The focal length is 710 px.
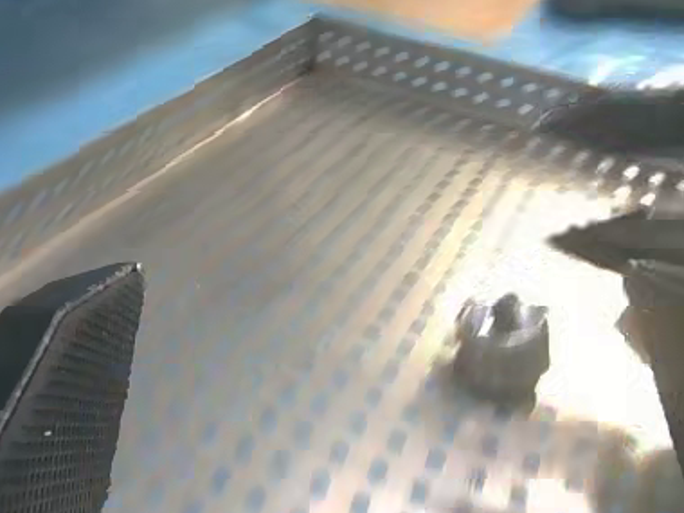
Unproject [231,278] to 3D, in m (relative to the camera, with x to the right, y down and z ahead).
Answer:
(-0.050, 0.010, 0.316)

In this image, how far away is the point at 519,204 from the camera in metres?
0.389

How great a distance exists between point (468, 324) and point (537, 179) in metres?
0.162

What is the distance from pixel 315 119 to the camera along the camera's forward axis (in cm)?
44.9

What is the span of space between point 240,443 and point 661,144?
19.7 centimetres

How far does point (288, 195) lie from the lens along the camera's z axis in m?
0.377

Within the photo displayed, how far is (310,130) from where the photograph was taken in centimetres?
43.7

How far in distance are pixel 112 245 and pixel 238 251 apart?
5.9cm

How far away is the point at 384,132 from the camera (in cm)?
44.3

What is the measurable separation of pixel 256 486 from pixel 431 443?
6.3cm

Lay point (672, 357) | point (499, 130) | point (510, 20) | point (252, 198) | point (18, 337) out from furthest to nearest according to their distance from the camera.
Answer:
point (510, 20) > point (499, 130) > point (252, 198) > point (672, 357) > point (18, 337)

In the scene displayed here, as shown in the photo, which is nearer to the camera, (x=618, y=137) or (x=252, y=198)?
(x=618, y=137)

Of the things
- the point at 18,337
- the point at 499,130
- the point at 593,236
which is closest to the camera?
the point at 18,337

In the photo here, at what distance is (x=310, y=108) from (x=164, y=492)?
29.4 centimetres

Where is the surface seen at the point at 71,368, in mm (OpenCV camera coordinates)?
(-30, 12, 76)

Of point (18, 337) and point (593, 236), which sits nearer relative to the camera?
point (18, 337)

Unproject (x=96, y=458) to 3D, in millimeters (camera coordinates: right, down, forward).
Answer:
(-29, 24, 84)

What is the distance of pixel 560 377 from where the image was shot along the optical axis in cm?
28.5

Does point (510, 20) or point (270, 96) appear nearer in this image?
point (270, 96)

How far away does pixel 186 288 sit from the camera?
1.010ft

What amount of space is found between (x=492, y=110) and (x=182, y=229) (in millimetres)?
234

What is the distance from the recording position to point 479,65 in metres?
0.463

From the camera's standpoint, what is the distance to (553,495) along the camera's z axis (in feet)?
0.789
